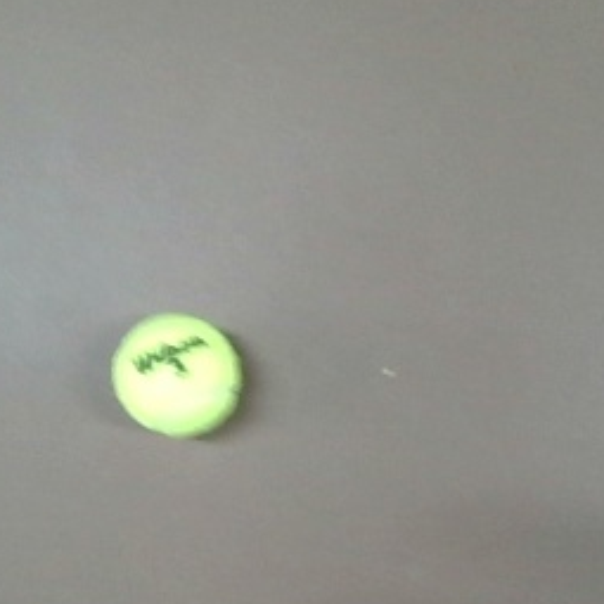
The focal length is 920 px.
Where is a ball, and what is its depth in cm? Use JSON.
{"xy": [178, 377], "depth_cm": 49.8}
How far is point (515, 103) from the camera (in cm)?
55.4
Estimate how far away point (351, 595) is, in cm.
56.3
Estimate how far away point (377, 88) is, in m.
0.555
